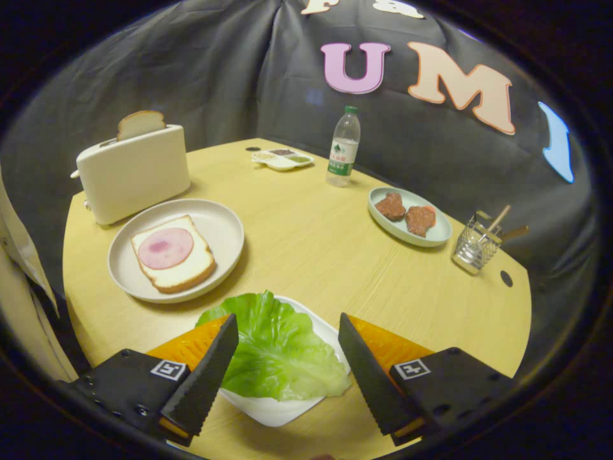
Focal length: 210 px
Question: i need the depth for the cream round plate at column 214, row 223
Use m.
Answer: 0.314 m

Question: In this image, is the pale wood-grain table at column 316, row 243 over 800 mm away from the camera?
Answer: nope

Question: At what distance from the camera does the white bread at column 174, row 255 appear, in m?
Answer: 0.227 m

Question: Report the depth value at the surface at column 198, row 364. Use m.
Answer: 0.069 m

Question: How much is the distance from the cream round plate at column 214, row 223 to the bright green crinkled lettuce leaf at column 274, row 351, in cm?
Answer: 24.0 cm

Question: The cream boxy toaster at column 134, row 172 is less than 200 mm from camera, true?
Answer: nope

